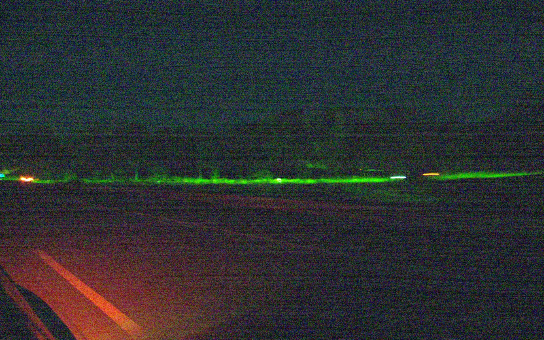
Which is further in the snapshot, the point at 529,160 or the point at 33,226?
the point at 529,160

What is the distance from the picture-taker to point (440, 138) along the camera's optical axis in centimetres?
4446

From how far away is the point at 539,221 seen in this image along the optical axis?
4130 millimetres

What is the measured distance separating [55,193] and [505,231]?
2533 centimetres

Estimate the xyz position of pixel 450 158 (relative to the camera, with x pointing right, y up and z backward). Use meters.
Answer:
(28.01, 1.59, -43.40)

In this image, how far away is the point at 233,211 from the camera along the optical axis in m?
10.0

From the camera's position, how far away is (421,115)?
3081 inches

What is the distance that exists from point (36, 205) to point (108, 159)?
65.9 metres

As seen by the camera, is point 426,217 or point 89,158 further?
point 89,158

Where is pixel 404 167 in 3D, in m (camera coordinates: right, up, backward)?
(22.61, 0.32, -46.76)

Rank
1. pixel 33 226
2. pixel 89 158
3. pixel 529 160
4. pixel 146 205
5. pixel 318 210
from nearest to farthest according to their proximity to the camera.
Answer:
pixel 318 210
pixel 33 226
pixel 146 205
pixel 529 160
pixel 89 158

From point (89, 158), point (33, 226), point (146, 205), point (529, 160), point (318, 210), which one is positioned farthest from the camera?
point (89, 158)

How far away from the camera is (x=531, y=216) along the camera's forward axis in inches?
165

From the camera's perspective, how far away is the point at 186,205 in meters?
11.0

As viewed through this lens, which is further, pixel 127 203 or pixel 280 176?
pixel 280 176

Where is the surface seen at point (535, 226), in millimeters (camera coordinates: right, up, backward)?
(3962, -829, -4175)

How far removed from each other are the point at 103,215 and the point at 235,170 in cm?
5401

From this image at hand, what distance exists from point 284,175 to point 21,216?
4867 cm

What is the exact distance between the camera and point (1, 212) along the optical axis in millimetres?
11484

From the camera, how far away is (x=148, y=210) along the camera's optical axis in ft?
36.5

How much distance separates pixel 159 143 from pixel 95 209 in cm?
6973

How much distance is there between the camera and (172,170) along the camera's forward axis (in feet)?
251

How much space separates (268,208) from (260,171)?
1928 inches
